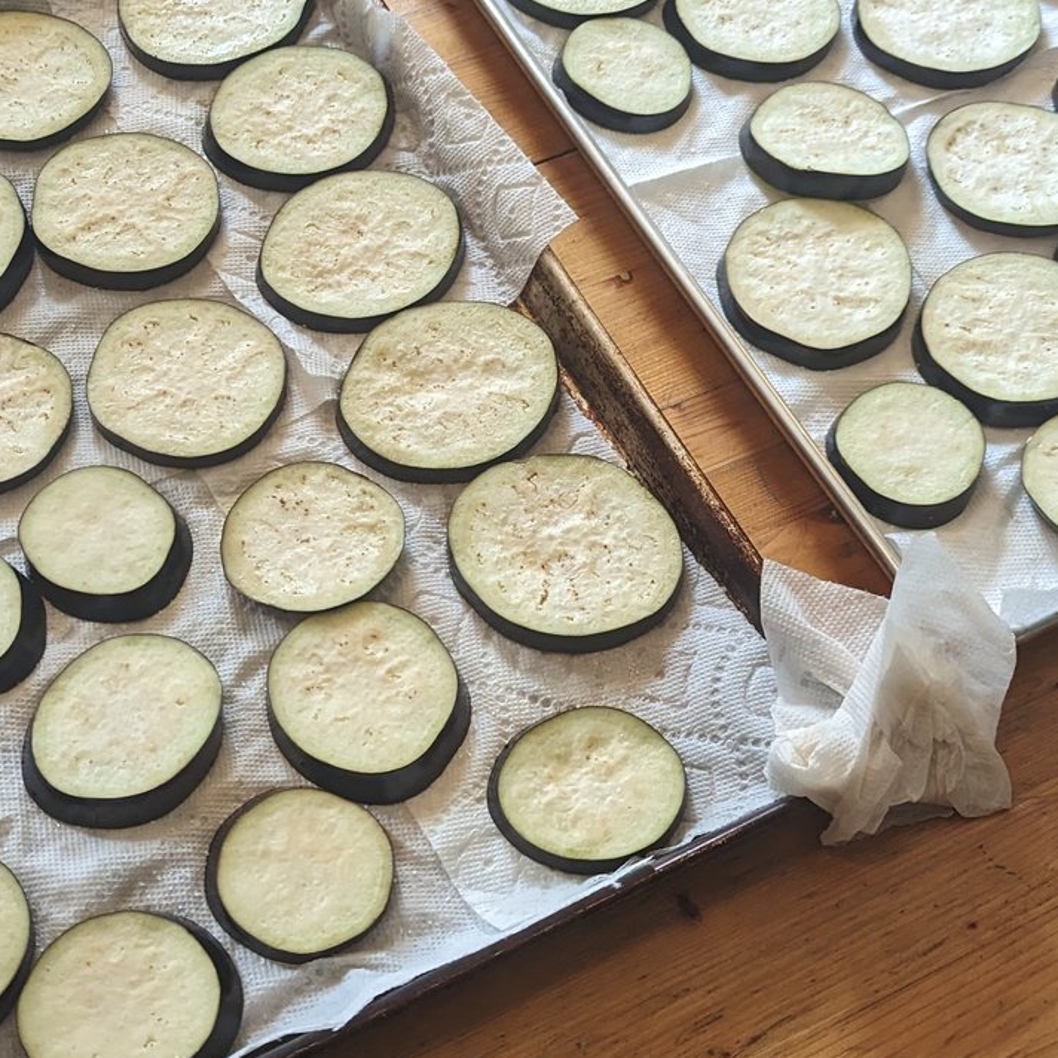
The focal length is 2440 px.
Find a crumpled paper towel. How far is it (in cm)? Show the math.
Location: (889, 691)
Edge pixels: (872, 592), (904, 818)
Size in pixels = sqrt((904 - 872)^2 + (818 - 592)^2) = 228 px
Physical size ≈ 7.2 cm
Depth = focal length * physical size / size in pixels = 2440 * 7.2 / 228 = 77.1 cm
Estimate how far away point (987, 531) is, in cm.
86.4
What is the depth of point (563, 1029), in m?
0.76
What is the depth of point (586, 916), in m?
0.77
